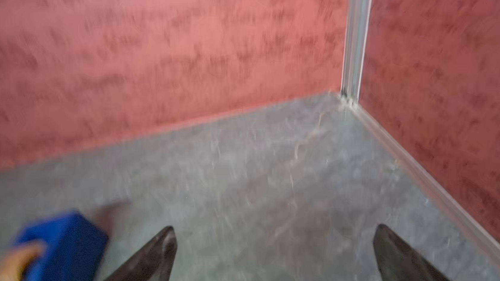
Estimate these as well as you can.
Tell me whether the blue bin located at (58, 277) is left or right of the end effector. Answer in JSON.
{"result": "left"}
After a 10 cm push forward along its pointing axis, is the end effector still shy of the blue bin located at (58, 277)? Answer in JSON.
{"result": false}
